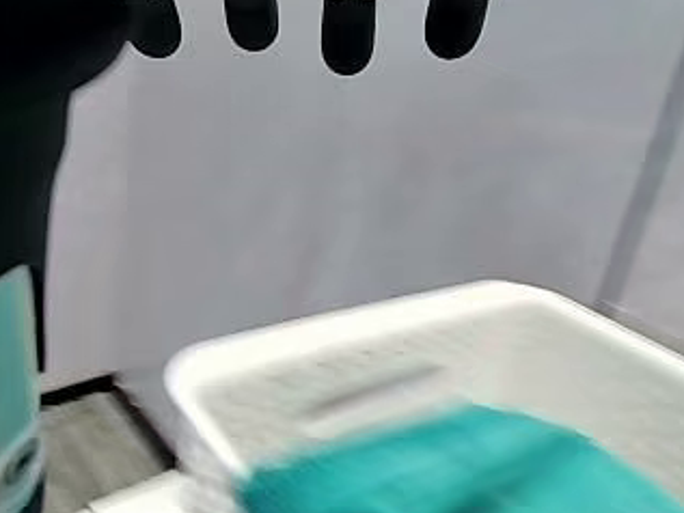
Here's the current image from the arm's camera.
The point at column 102, row 274 appears at a camera distance of 1.4 m.
In this image, the depth of the point at column 124, row 210 is roughly 1.3 m.
In camera coordinates, the point at column 167, row 39 has a depth of 0.2 m.
The camera sees the point at column 72, row 173 at a depth of 1.3 m.
Comparing how far the point at column 31, row 455 and the point at column 361, row 44 are from the camera, the nearer is the point at column 31, row 455.
The point at column 141, row 218 is at a depth of 1.3 m.
From the point at column 102, row 274 to the point at column 31, row 455 it is 1.4 m.
